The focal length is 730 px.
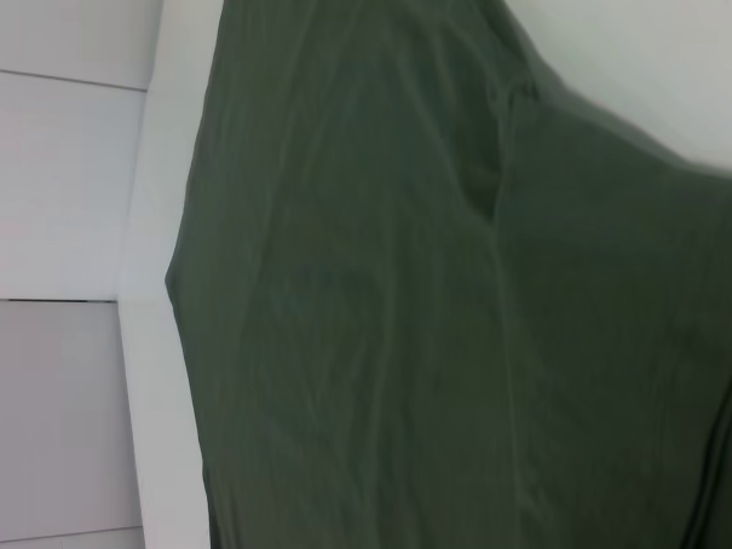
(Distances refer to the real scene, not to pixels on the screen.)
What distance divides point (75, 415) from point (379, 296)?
87.0 centimetres

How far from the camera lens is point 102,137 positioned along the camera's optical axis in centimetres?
102.2

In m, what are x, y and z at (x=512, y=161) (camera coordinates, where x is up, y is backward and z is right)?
(0.038, -0.247, 0.049)

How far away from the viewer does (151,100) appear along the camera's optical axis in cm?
96.4

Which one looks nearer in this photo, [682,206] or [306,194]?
[682,206]

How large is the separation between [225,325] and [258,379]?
100mm

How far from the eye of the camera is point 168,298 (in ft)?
2.723

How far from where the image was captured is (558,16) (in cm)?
23.5

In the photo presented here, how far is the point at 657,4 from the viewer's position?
197 millimetres

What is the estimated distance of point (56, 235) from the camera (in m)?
1.108

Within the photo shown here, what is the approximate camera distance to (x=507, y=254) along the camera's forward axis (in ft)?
0.815

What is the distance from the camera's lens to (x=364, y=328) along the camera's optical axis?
35.6cm

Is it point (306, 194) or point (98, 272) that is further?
point (98, 272)

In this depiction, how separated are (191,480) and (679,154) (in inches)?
24.79

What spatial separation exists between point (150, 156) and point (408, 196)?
2.392ft

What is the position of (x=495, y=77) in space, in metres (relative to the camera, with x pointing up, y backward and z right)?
(0.069, -0.259, 0.046)

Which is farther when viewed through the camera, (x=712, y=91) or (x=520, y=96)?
(x=520, y=96)

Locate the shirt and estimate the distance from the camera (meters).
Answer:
(468,299), 0.272 meters
